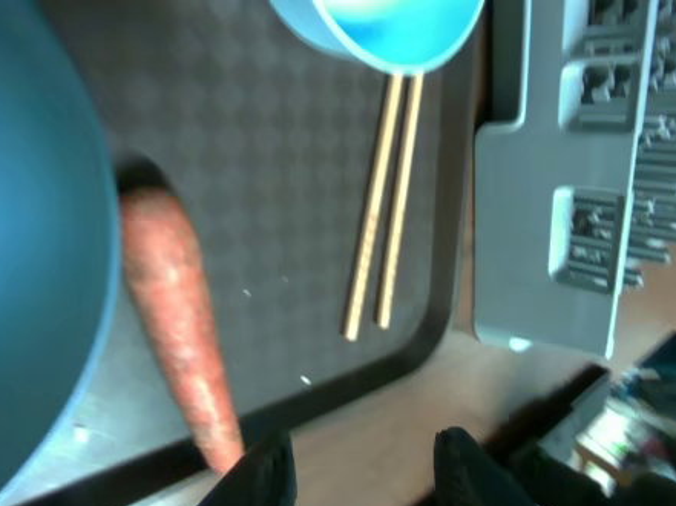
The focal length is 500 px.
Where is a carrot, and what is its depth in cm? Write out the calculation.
Pixel: (163, 250)
Edges: (150, 337), (213, 324)
Apparent size = sqrt((213 - 150)^2 + (337 - 324)^2) = 64 px
Physical size: about 2.4 cm
Depth = focal length * physical size / apparent size = 500 * 2.4 / 64 = 18.8 cm
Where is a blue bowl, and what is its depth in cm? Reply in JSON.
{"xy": [400, 36], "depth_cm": 22.8}
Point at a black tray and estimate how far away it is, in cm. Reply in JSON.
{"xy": [233, 108], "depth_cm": 20.9}
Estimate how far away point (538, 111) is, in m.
0.30
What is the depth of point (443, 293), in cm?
33.0
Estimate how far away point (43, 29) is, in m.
0.13
